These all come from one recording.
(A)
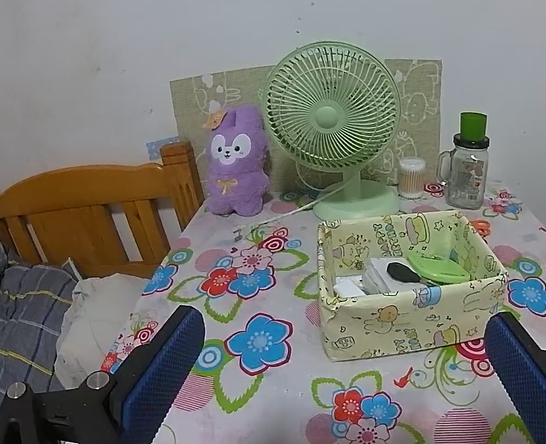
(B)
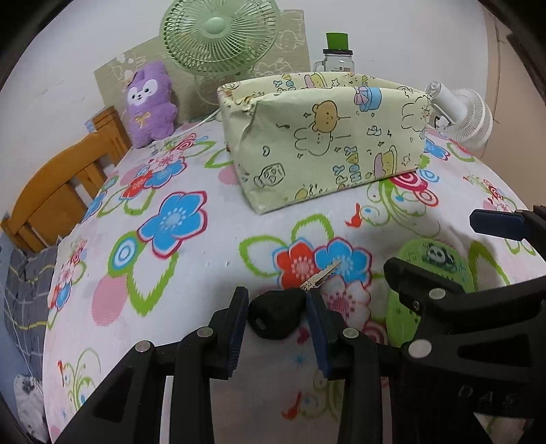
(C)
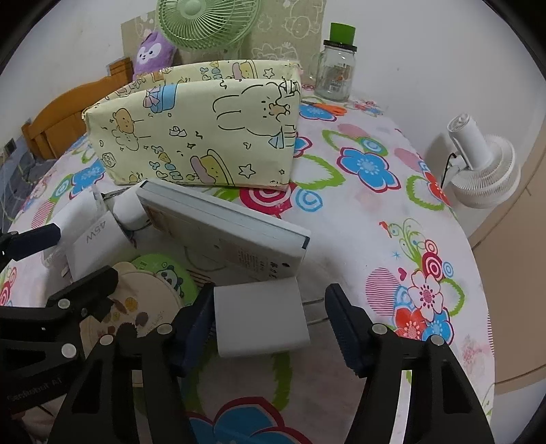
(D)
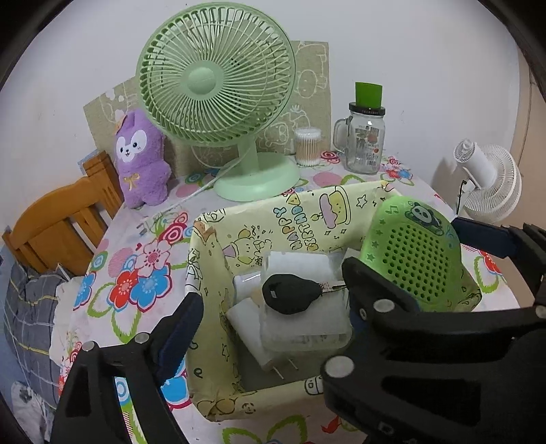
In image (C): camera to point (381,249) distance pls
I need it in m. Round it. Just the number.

0.15

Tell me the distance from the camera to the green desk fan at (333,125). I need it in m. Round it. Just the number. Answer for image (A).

0.48

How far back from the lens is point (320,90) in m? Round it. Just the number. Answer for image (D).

0.38

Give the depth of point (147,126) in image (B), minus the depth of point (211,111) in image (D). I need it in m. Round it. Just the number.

0.16

